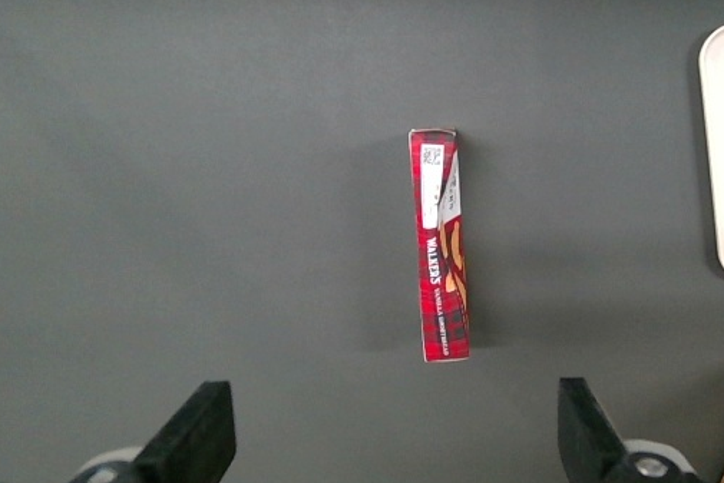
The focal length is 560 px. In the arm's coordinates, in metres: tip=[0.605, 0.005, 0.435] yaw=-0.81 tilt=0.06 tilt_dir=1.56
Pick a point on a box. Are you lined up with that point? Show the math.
Box: pixel (433, 146)
Going straight down, the gripper lands at: (433, 219)
Gap right in the picture ≈ 0.001 m
Gap up in the picture ≈ 0.063 m
Picture right, in the arm's axes = (cos(yaw), sin(yaw)) = (cos(-0.81), sin(-0.81)) = (0.689, -0.724)
Picture up, in the arm's axes = (-sin(yaw), cos(yaw)) = (0.724, 0.689)
Move = gap right × picture right + gap up × picture up = 0.001 × (0.689, -0.724) + 0.063 × (0.724, 0.689) = (0.046, 0.043) m
Goal = tip + move = (0.605, 0.005) + (0.046, 0.043) = (0.651, 0.048) m
Length of the move = √(0.046² + 0.043²) = 0.063 m
Lined up (within 0.02 m)? 0.063 ≥ 0.02, so no
